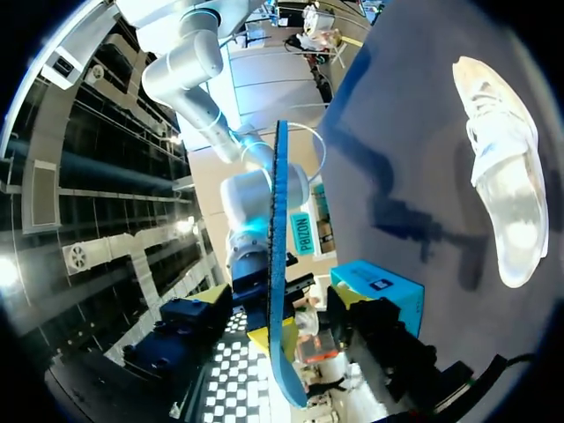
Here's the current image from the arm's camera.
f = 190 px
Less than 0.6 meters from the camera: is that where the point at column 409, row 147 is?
Yes
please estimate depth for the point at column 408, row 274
The camera is separated from the point at column 408, row 274 by 0.391 meters.
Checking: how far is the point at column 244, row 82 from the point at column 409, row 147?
The point at column 244, row 82 and the point at column 409, row 147 sit about 2.418 meters from each other.
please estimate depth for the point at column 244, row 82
The distance between the lens and the point at column 244, row 82 is 1.961 meters.
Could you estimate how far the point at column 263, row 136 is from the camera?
The range from the camera to the point at column 263, row 136 is 2.025 meters.
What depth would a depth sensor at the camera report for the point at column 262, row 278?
In camera coordinates, the point at column 262, row 278 has a depth of 0.226 meters.
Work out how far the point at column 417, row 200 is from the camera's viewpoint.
From the viewpoint of this photo, the point at column 417, row 200 is 0.333 meters away.
